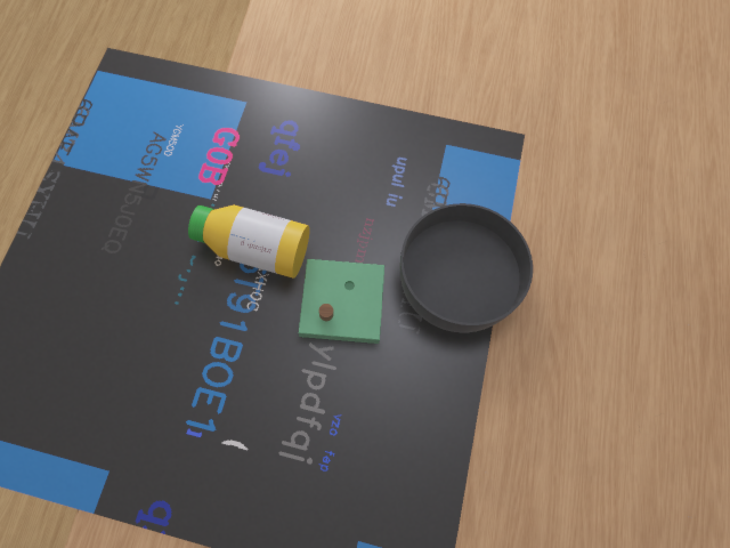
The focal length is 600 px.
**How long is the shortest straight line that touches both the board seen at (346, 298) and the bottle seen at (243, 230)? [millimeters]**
Roughly 5 mm.

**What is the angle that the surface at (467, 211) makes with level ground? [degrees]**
Roughly 86 degrees.

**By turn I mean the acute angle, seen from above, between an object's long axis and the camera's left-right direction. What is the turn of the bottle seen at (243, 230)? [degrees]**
Roughly 16 degrees.

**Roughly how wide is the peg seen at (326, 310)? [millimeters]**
Roughly 12 mm.

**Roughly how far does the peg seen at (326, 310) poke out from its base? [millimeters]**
Roughly 10 mm.

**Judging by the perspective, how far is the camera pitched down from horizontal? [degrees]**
Roughly 69 degrees.

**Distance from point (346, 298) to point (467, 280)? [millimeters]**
Roughly 104 mm.

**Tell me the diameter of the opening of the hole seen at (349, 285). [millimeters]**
Roughly 8 mm.

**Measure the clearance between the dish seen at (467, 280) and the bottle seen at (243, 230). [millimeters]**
Roughly 80 mm.

